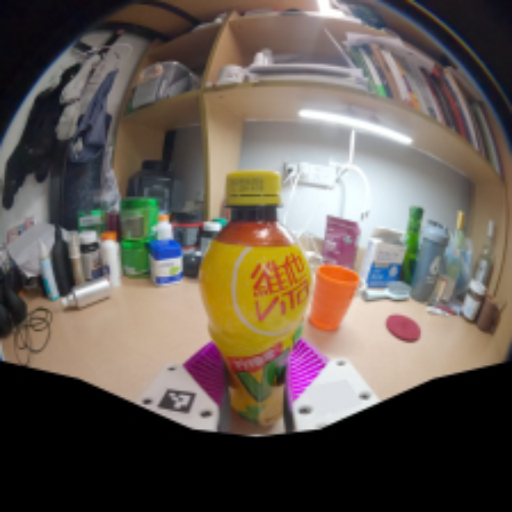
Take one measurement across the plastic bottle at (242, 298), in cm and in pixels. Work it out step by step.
True span ≈ 4.7 cm
Opposite edges: (202, 298), (309, 298)
Apparent span = 309 - 202 = 107 px
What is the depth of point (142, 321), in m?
0.266
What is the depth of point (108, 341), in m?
0.201
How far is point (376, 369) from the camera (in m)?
0.210
